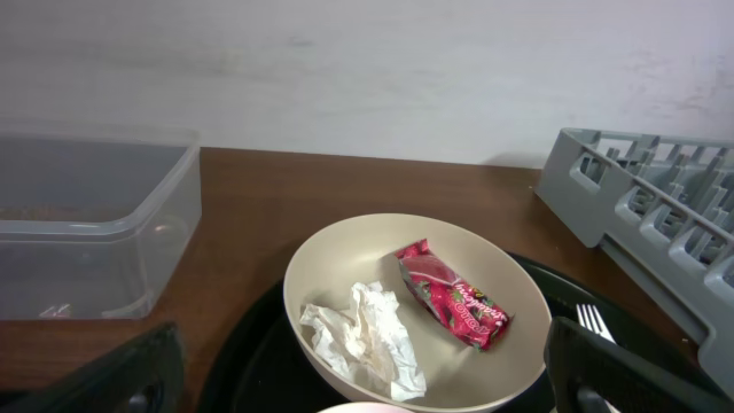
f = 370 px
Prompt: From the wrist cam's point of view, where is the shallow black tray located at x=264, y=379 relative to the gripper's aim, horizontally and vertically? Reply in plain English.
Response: Shift 7.2 cm to the left and 14.8 cm down.

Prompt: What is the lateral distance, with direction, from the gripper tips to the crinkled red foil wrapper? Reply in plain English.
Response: Maybe 7.9 cm to the right.

